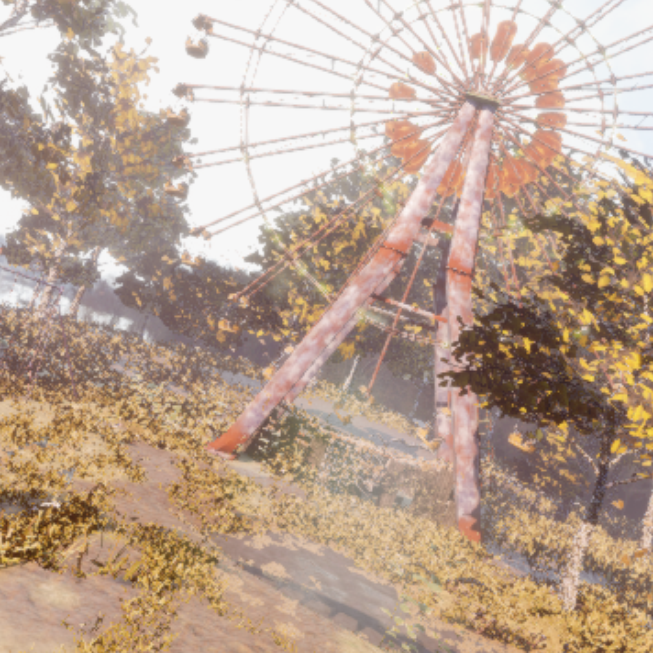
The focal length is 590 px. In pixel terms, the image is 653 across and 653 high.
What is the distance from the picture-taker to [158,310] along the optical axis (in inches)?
2609

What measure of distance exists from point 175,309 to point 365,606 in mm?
42469

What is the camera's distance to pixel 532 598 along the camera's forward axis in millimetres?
22862

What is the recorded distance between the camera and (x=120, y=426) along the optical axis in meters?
29.4

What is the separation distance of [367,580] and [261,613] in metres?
8.96

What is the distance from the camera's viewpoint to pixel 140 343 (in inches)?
2665

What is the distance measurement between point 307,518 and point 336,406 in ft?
39.6

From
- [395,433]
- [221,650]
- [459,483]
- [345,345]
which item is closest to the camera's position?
[221,650]

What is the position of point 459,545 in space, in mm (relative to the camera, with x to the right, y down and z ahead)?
(6858, 11486, 31491)

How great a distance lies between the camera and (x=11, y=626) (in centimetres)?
1037

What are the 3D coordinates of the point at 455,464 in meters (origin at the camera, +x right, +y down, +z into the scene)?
(7.35, 7.99, 34.59)

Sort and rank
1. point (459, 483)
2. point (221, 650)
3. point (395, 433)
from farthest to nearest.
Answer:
point (395, 433) → point (459, 483) → point (221, 650)

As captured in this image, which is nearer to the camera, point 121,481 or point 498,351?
point 121,481

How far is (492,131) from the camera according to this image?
3898 centimetres

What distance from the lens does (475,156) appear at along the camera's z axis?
38281 millimetres

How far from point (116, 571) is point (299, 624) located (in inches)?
193

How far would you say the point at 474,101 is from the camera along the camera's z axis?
39154 mm

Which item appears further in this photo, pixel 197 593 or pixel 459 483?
pixel 459 483

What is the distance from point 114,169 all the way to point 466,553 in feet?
164

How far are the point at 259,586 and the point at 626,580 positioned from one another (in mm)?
32306

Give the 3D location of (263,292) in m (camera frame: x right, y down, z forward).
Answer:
(-5.16, -2.69, 46.32)

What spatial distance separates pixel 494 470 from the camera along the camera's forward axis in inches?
2984

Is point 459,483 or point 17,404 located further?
point 459,483
